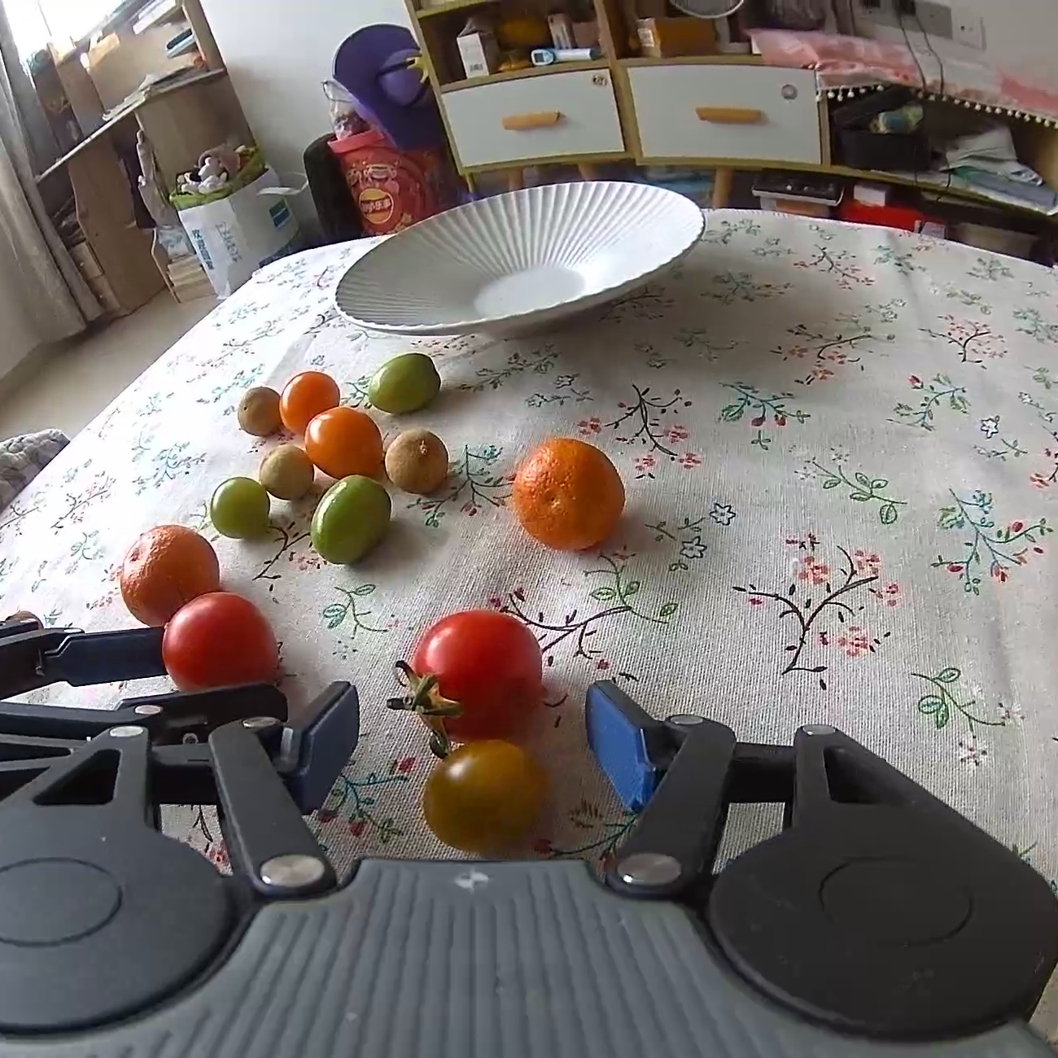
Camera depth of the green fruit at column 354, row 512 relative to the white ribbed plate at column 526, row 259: closer.
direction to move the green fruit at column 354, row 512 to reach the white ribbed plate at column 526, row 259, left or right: right
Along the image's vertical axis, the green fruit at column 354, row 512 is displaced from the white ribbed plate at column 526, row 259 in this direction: down.
